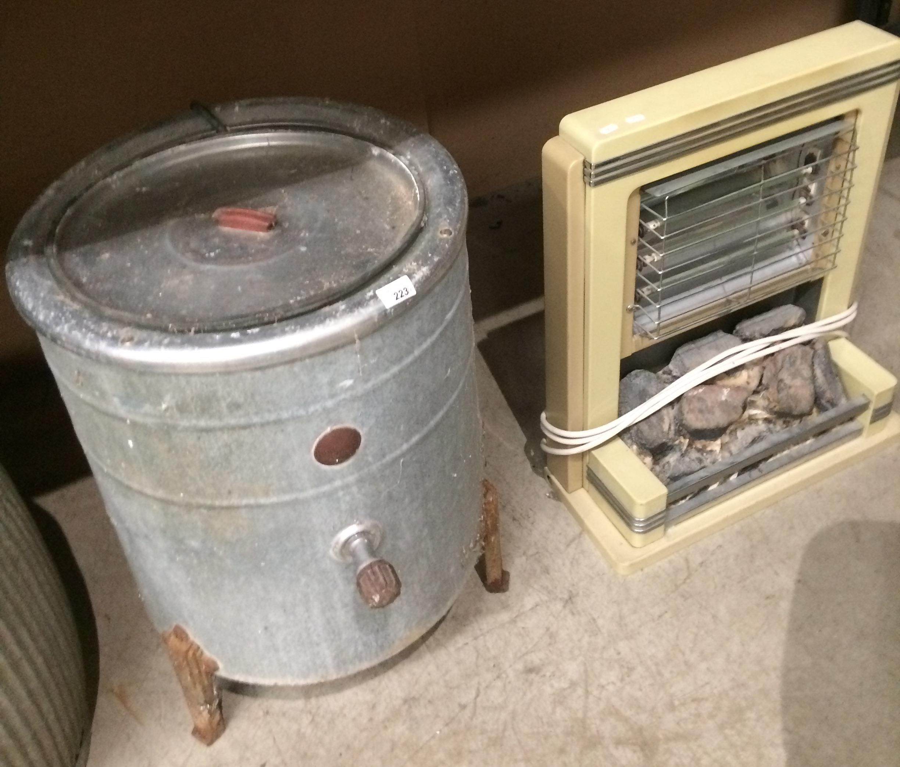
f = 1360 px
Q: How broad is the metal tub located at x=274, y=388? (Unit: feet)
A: 1.3ft or so.
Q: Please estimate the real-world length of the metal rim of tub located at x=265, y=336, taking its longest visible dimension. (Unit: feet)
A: 1.4ft or so.
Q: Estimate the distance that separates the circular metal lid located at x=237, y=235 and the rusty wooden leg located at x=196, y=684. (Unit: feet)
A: About 1.6ft apart.
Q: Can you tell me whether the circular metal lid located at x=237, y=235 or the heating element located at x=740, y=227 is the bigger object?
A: the circular metal lid
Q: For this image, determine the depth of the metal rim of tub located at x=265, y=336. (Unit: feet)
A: Roughly 3.9ft.
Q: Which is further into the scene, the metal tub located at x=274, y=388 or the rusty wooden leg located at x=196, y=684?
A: Probably the rusty wooden leg.
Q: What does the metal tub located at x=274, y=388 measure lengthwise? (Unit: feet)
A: Roughly 1.8ft at its longest.
